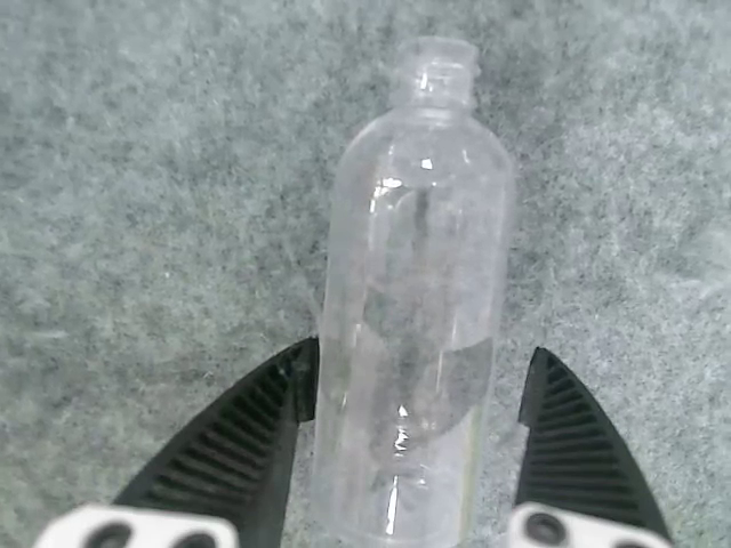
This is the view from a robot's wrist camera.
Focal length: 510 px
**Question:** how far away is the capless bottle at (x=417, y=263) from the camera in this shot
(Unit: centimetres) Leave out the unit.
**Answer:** 12.7

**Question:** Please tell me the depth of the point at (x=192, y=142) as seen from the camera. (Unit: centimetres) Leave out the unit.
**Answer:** 13.1

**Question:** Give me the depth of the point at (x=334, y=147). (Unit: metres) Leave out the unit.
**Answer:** 0.139

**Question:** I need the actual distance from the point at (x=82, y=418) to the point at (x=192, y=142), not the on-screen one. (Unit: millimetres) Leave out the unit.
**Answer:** 76

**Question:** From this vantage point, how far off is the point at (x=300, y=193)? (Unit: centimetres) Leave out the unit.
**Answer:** 13.9

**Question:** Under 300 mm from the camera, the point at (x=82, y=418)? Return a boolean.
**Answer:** true

